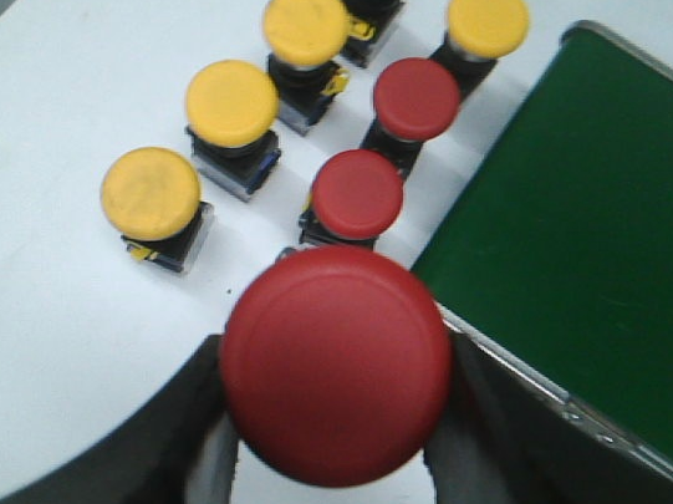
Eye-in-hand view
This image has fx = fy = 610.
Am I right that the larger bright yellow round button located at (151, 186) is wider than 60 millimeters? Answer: nope
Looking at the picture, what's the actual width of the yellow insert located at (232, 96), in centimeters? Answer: around 3.8 centimeters
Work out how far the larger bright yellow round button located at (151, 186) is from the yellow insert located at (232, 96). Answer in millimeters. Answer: around 50 millimeters
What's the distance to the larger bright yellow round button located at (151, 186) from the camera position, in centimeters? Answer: around 24.1 centimeters
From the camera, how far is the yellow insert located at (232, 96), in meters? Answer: around 0.254 meters
